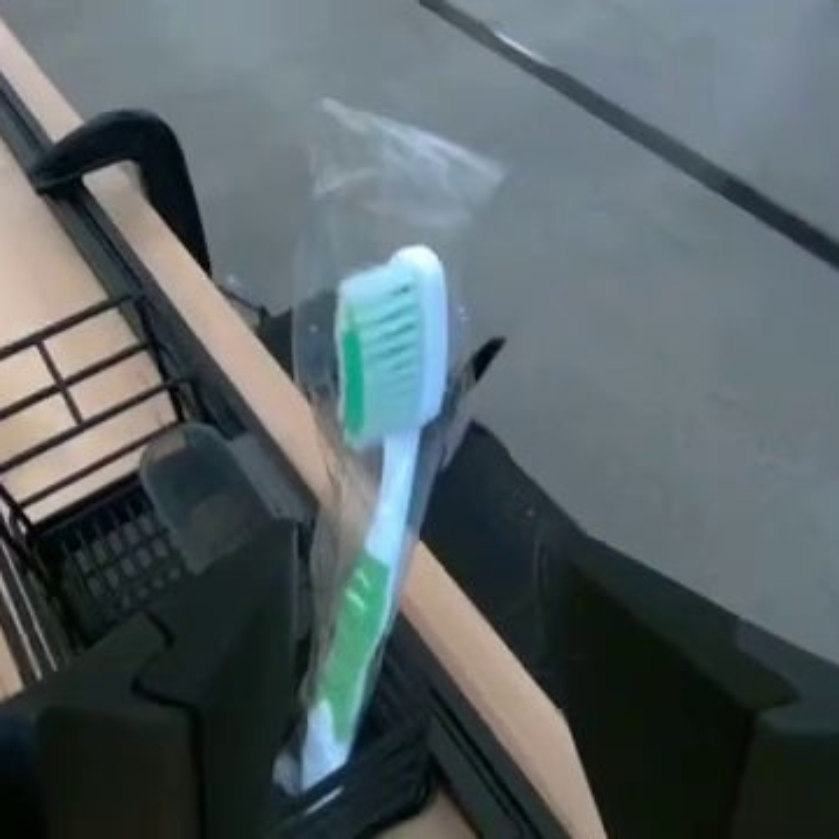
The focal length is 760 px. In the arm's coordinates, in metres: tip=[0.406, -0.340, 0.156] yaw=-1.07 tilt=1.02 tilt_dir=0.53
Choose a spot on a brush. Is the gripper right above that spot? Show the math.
Brush: pixel (392, 492)
Going straight down, the gripper lands at: (404, 780)
Error right in the picture ≈ -0.003 m
Error up in the picture ≈ 0.021 m
Picture right, in the arm's axes = (cos(yaw), sin(yaw)) = (cos(-1.07), sin(-1.07)) = (0.480, -0.877)
Picture up, in the arm's axes = (-sin(yaw), cos(yaw)) = (0.877, 0.480)
Move = error right × picture right + error up × picture up = -0.003 × (0.480, -0.877) + 0.021 × (0.877, 0.480) = (0.017, 0.013) m
New position = tip + move = (0.406, -0.340) + (0.017, 0.013) = (0.423, -0.327) m
Distance to move = √(0.017² + 0.013²) = 0.021 m
Lined up (within 0.02 m)? 0.021 ≥ 0.02, so no
